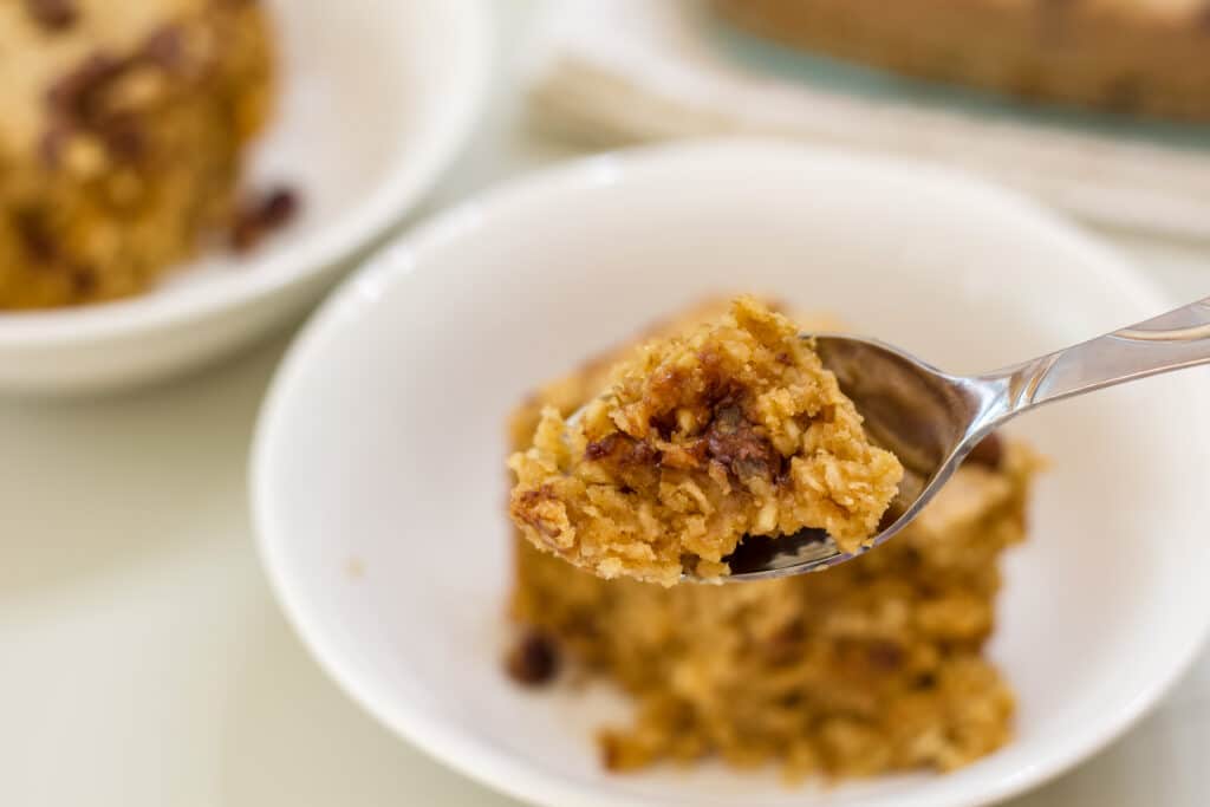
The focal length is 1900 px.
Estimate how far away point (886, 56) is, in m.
0.41
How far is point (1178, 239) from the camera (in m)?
0.37
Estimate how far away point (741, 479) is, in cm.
24.0
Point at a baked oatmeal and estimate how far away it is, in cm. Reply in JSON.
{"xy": [792, 633], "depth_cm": 28.2}
